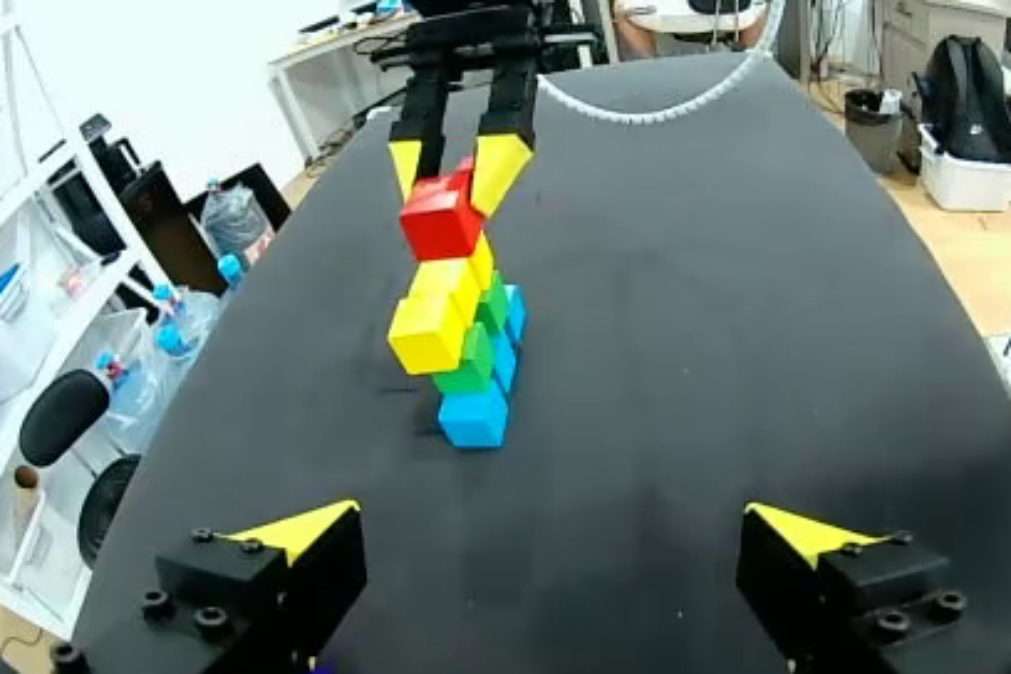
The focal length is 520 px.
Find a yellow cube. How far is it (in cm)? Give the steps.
Position in the image: (429, 333)
Edges: (426, 298), (426, 372)
Size in pixels = 372 - 298 = 74 px
Real size ≈ 4.0 cm
Distance = focal length · real size / size in pixels = 520 · 4.0 / 74 = 28.1 cm
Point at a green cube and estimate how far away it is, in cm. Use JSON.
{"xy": [472, 377], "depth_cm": 29.2}
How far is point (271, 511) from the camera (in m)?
0.301
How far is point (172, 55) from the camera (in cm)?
178.5
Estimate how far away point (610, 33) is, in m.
2.406
